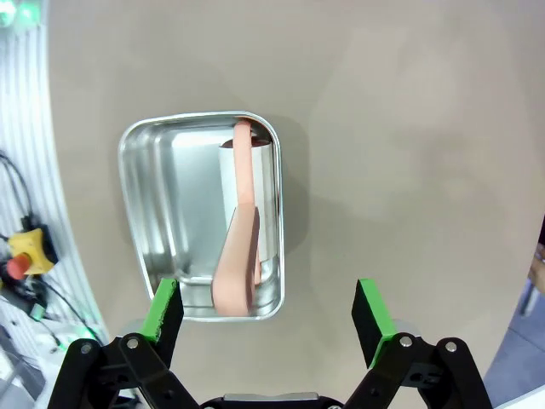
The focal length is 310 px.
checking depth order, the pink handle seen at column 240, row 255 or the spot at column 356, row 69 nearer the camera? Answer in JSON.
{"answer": "pink handle seen at column 240, row 255"}
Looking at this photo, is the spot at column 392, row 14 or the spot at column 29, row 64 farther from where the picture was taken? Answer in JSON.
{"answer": "spot at column 29, row 64"}
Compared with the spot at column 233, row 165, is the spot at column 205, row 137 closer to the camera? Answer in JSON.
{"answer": false}
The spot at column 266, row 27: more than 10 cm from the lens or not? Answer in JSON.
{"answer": true}
